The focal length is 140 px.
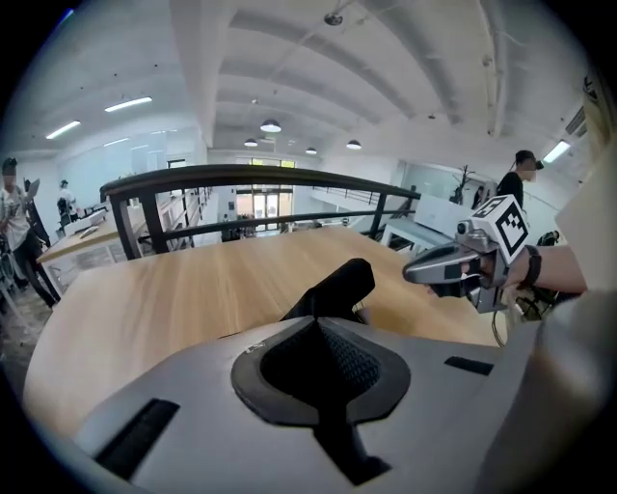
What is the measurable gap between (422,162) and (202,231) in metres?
6.732

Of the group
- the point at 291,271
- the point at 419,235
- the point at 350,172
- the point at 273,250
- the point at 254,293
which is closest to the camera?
the point at 254,293

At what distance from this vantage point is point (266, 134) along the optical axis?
5205mm

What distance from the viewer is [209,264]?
1.128 feet

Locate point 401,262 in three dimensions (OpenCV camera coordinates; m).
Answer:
(0.320, 0.064, 0.482)

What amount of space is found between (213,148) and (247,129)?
1572mm

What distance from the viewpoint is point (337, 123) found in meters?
4.800

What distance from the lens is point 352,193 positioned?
20.105 ft

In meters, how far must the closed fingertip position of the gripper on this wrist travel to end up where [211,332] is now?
0.212

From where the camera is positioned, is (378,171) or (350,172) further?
(350,172)

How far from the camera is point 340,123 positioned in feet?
15.652

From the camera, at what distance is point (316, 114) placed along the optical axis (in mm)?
4302

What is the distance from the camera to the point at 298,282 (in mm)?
340

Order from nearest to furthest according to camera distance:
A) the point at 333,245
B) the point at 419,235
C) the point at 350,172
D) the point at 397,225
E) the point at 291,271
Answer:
the point at 291,271
the point at 333,245
the point at 419,235
the point at 397,225
the point at 350,172

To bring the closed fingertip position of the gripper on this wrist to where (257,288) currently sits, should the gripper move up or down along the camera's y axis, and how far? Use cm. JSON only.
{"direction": "down", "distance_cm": 4.2}

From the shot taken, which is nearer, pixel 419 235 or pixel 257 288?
pixel 257 288

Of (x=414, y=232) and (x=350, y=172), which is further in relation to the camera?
(x=350, y=172)

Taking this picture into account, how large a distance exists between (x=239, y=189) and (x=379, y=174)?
6.035m

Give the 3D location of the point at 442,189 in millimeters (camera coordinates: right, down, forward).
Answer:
(4959, -2125, 4299)

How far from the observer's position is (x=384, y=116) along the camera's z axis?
395.5cm

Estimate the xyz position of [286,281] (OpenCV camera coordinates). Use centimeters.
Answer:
(-6.2, 8.5, 33.7)

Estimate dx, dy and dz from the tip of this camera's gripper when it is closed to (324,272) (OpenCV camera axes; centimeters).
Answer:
(2.3, 2.0, 27.6)

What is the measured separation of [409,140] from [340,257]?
20.540 feet

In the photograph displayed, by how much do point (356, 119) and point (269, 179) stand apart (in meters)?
6.190

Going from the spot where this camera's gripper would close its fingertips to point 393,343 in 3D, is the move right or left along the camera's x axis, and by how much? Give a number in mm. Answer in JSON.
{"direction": "right", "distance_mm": 32}

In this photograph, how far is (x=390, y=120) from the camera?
4118 millimetres

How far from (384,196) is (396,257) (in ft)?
2.632
